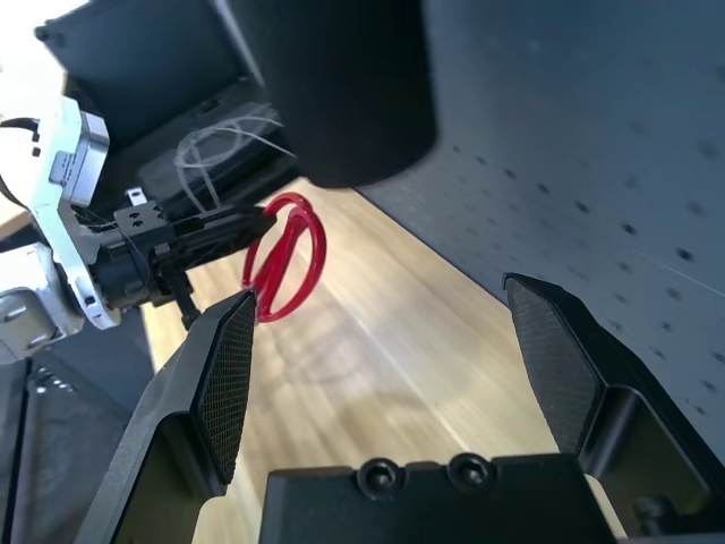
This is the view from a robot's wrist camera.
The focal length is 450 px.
[request] how about the spot at 253,419, is it farther than 40in from the camera
Reply YES or NO.
[reply] NO
[request] how about the spot at 600,452, is it farther than 5in from the camera
Reply YES or NO.
[reply] NO
[request] how about the spot at 602,43, is it farther than 10in from the camera
Reply YES or NO.
[reply] NO
[request] how about the spot at 97,515, is it farther than 1in from the camera
Reply YES or NO.
[reply] YES
[request] how about the spot at 694,490, is it farther than 4.6in from the camera
Reply YES or NO.
[reply] NO
[request] how about the spot at 128,491, is it farther than 1in from the camera
Reply YES or NO.
[reply] YES
[request] Give the depth of the spot at 693,440 relative to the camera.
[reply] 2.7in
